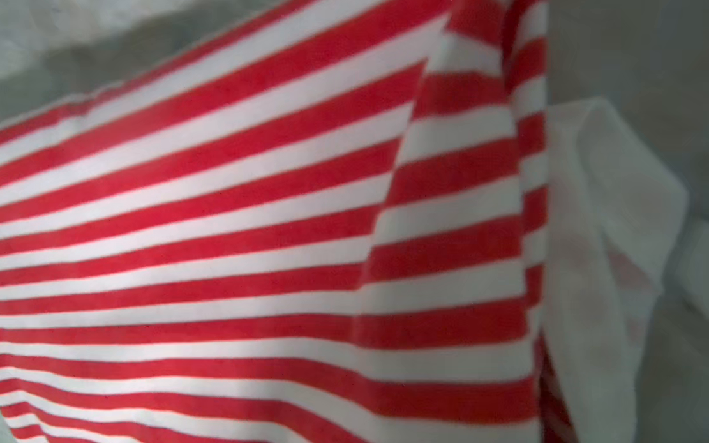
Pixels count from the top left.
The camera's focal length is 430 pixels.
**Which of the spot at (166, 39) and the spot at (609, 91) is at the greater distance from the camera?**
the spot at (166, 39)

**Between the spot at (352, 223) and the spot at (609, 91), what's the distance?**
~5.0cm

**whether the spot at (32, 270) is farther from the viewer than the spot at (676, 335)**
yes

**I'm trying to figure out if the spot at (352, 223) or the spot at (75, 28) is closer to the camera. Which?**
the spot at (352, 223)

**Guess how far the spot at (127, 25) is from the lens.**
~13.0cm

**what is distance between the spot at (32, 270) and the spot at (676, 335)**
~18.4cm

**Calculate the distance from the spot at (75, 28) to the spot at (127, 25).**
~2.6cm

